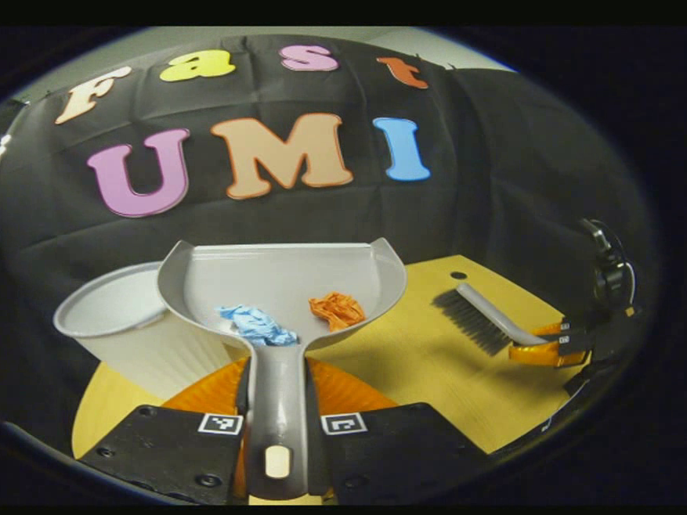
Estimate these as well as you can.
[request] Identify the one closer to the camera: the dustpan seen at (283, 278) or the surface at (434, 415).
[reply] the surface at (434, 415)
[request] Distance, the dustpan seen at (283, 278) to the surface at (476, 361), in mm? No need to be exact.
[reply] 387 millimetres
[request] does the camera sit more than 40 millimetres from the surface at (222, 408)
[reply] yes
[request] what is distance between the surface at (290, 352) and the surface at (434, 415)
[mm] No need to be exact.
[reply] 89 millimetres
